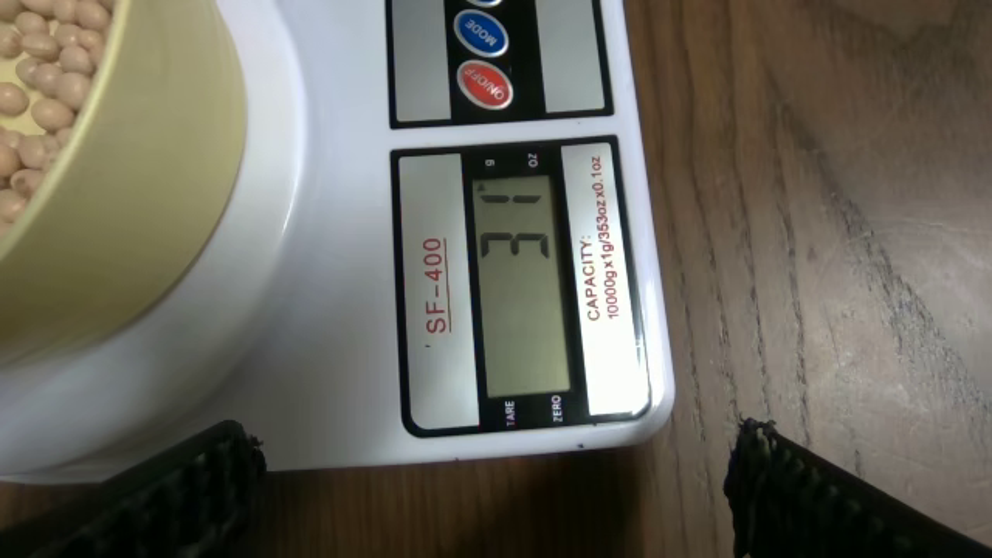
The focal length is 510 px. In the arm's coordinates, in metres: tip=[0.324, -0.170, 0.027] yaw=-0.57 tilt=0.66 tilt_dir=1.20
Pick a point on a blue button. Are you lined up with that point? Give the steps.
Blue button: at (481, 31)
Where the gripper would land if lowered vertically: (504, 446)
Offset right in the image ≈ -0.007 m
Offset up in the image ≈ 0.102 m
Image right, in the arm's axes = (cos(yaw), sin(yaw)) = (cos(-0.57), sin(-0.57)) = (0.842, -0.540)
Image up, in the arm's axes = (-sin(yaw), cos(yaw)) = (0.540, 0.842)
Move = offset right * image right + offset up * image up = -0.007 * (0.842, -0.540) + 0.102 * (0.540, 0.842) = (0.049, 0.090) m
New position = tip + move = (0.324, -0.170) + (0.049, 0.090) = (0.373, -0.080) m
Length of the move = sqrt(0.049^2 + 0.090^2) = 0.102 m
Lined up (within 0.02 m)? 0.102 >= 0.02, so no
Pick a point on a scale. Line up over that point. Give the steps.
Scale: at (419, 292)
Where the gripper would land if lowered vertically: (504, 446)
Offset right in the image ≈ -0.019 m
Offset up in the image ≈ 0.034 m
Image right, in the arm's axes = (cos(yaw), sin(yaw)) = (cos(-0.57), sin(-0.57)) = (0.842, -0.540)
Image up, in the arm's axes = (-sin(yaw), cos(yaw)) = (0.540, 0.842)
Move = offset right * image right + offset up * image up = -0.019 * (0.842, -0.540) + 0.034 * (0.540, 0.842) = (0.002, 0.039) m
New position = tip + move = (0.324, -0.170) + (0.002, 0.039) = (0.326, -0.131) m
Length of the move = sqrt(0.002^2 + 0.039^2) = 0.039 m
Lined up already (within 0.02 m)? 0.039 >= 0.02, so no
